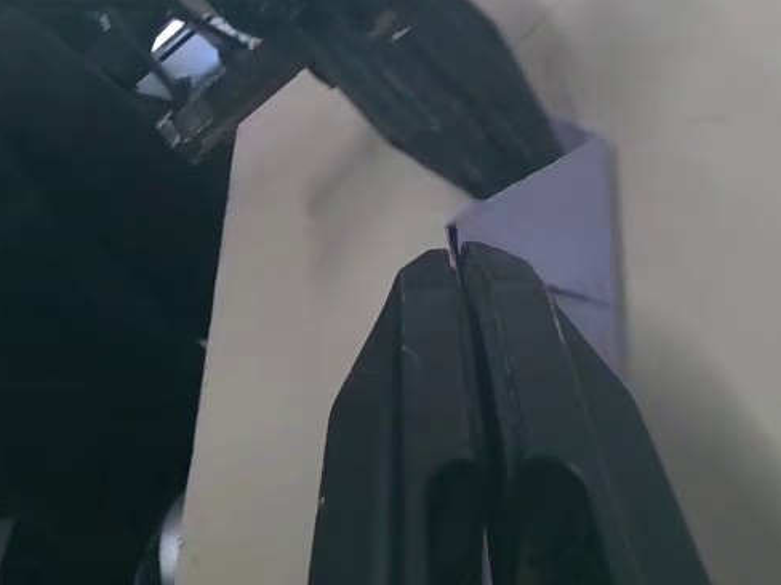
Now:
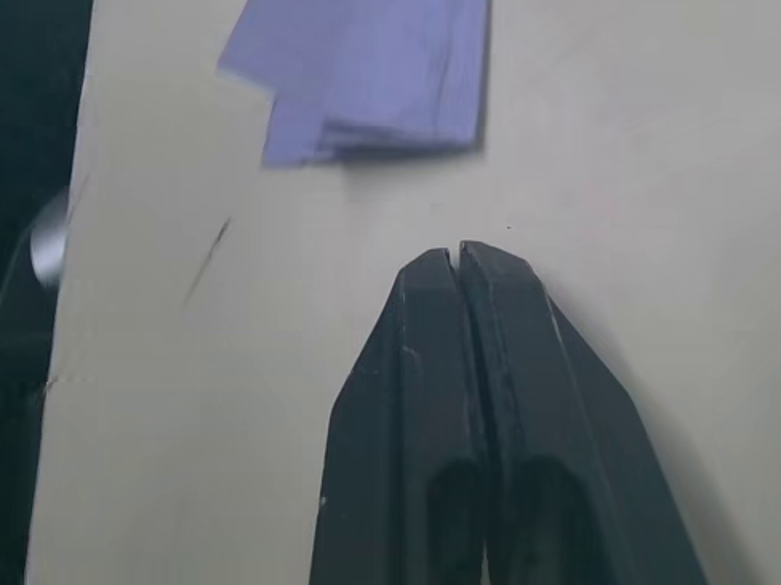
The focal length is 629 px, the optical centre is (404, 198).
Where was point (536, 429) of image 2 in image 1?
on the gripper
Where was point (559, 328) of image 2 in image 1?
on the gripper
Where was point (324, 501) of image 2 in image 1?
on the gripper
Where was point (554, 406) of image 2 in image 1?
on the gripper
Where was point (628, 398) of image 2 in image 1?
on the gripper
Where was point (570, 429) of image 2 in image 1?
on the gripper
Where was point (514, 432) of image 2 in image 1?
on the gripper
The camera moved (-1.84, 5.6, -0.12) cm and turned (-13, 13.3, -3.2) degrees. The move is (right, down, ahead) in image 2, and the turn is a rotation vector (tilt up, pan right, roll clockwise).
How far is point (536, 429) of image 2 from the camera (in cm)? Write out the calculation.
In image 1: it moves with the camera, so can't triangulate
Depth ~ 6.2 cm
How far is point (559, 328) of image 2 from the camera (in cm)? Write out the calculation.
In image 1: it moves with the camera, so can't triangulate
Depth ~ 7.2 cm
